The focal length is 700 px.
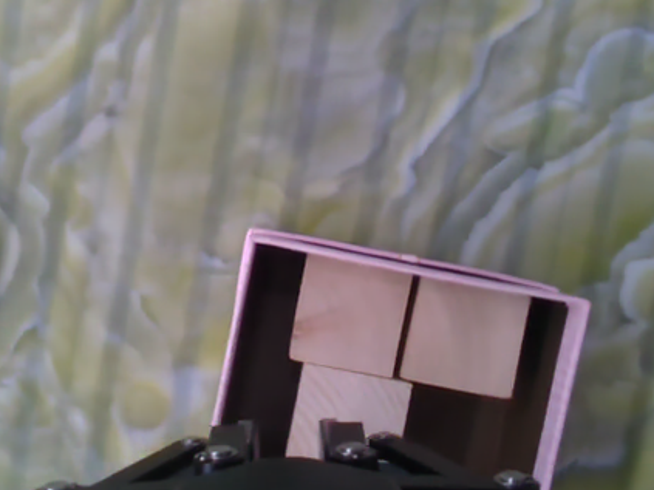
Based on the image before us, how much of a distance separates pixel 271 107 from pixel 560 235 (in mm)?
164

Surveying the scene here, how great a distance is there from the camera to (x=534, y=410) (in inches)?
12.45

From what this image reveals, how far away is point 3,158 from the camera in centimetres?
35.7

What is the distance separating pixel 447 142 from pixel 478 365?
0.388 ft

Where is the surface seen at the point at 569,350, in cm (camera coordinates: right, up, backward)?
(10.2, -4.4, -29.9)

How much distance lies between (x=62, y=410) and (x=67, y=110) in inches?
6.20

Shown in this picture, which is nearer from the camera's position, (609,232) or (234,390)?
(234,390)

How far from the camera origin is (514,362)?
0.311 m

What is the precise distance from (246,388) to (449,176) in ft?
0.491

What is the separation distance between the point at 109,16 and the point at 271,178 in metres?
0.118

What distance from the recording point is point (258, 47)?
0.359 meters

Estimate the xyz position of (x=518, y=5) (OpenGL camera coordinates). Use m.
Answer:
(0.098, 0.123, -0.362)

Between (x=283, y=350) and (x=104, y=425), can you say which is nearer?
(x=283, y=350)

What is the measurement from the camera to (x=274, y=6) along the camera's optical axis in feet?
1.174

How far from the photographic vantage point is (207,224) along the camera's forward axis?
36.3 centimetres

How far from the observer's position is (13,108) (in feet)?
1.168

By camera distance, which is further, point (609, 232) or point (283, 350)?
point (609, 232)

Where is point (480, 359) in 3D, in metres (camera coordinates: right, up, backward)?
(0.068, -0.051, -0.313)

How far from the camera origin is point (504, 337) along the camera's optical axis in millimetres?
311

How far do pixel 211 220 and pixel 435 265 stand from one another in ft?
0.385

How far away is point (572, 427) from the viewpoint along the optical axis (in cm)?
37.6
